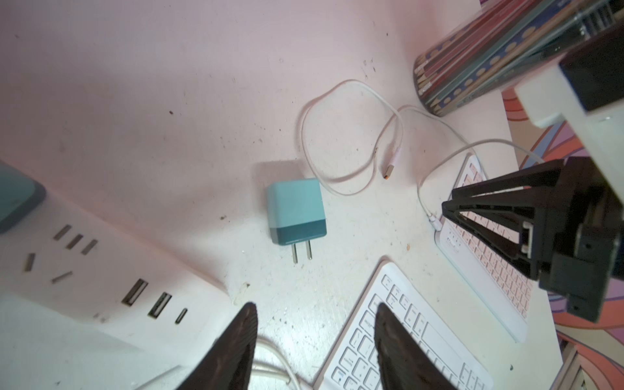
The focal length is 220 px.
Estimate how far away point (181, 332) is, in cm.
12.4
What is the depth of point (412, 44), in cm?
28.8
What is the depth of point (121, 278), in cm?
11.4
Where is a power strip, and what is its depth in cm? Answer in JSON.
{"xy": [72, 263], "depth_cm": 10.6}
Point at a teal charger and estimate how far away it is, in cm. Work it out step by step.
Pixel: (295, 210)
Endpoints: (268, 224), (325, 218)
Size in pixels = sqrt((325 - 268)^2 + (224 - 218)^2) = 57 px
Real size: about 4.3 cm
Depth = focal length * real size / size in pixels = 220 * 4.3 / 57 = 16.6 cm
